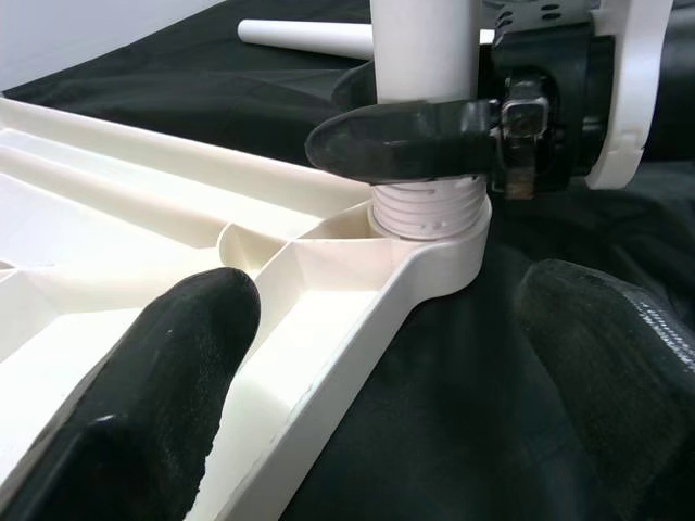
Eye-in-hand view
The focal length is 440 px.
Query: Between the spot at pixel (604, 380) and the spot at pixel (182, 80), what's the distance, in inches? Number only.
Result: 15.5
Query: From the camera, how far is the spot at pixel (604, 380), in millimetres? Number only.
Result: 70
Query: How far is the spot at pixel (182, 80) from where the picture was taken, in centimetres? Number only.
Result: 37.5
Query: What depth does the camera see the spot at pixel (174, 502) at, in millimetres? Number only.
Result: 65
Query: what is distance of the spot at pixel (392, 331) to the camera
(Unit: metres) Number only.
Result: 0.164
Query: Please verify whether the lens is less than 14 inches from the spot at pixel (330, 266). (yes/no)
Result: Yes
